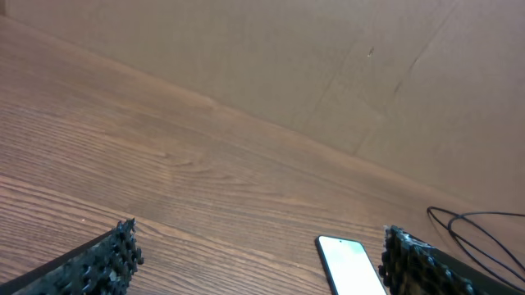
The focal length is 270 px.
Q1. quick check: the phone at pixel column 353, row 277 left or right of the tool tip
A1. right

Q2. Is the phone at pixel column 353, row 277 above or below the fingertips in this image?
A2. below

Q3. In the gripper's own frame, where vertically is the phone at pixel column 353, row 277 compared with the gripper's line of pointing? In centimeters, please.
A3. 21.3 down

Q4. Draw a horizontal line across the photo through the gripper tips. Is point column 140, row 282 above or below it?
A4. below

